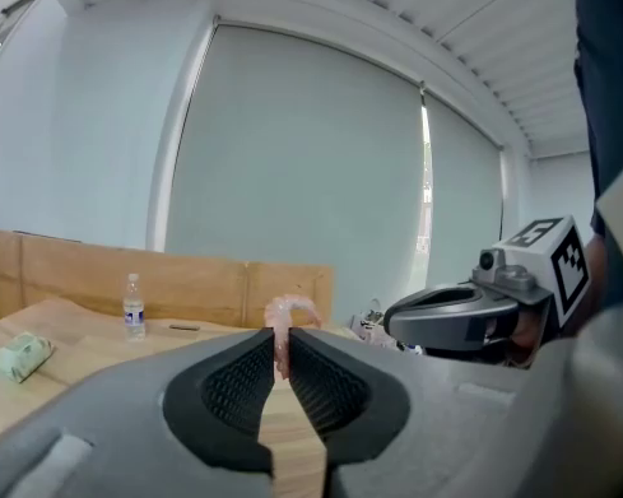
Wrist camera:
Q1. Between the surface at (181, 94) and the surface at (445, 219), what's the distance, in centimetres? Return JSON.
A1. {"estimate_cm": 217.8}

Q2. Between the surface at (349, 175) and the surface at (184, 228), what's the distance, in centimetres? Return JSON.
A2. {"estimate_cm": 104.7}

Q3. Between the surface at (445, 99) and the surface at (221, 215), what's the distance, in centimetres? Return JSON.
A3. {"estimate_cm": 239.0}

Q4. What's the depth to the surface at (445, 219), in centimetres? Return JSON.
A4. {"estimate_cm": 158.7}

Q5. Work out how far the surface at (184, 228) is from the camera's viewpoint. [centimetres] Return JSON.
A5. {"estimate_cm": 86.2}

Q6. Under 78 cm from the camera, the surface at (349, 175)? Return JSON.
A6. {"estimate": false}

